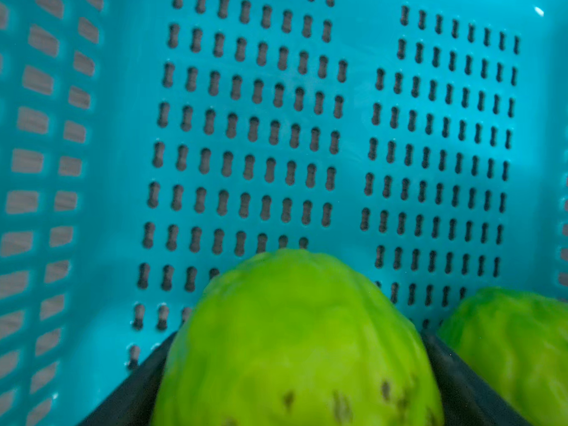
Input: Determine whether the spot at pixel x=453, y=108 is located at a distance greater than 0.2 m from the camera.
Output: no
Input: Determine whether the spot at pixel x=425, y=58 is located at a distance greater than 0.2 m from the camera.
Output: no
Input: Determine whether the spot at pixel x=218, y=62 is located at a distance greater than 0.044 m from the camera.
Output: yes
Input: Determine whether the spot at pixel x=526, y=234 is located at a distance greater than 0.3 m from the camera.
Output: no
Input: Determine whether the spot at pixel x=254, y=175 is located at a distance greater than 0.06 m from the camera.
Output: yes
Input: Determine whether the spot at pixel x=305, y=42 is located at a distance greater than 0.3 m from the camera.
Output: no
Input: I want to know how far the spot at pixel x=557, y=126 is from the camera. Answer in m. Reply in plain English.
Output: About 0.125 m from the camera.
